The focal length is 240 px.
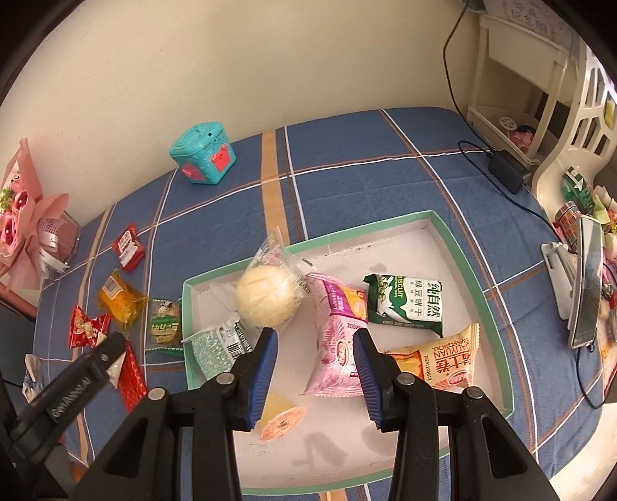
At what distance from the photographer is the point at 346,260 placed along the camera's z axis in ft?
0.831

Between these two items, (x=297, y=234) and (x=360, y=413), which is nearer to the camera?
(x=360, y=413)

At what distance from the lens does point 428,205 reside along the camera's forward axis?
0.883ft

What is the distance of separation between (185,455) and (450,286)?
1.155ft

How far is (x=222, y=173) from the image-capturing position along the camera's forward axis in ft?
1.152

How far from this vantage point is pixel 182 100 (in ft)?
1.040

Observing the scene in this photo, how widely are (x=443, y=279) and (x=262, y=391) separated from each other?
0.718ft

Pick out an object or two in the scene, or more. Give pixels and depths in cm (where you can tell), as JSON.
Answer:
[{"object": "green-rimmed box", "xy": [412, 253], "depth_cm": 24.5}, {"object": "round bun", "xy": [268, 301], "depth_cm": 19.8}, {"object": "pink packet", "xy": [339, 335], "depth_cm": 16.8}, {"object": "orange roll pack", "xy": [444, 360], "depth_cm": 15.9}, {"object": "pale green packet", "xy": [216, 347], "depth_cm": 19.5}, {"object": "stand", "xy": [558, 277]}]

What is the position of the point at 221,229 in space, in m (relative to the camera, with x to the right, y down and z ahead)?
(-0.121, -0.057, 0.299)

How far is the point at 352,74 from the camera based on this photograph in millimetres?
337

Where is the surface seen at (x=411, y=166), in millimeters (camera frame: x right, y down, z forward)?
(145, -154, 302)

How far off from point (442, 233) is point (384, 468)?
9.62 inches

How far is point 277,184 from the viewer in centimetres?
31.6

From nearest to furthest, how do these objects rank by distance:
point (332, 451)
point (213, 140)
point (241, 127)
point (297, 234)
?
point (332, 451), point (297, 234), point (213, 140), point (241, 127)

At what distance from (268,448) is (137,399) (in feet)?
0.592

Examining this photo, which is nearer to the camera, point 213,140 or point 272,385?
point 272,385

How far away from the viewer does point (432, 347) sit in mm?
170

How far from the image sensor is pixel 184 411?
0.062 metres
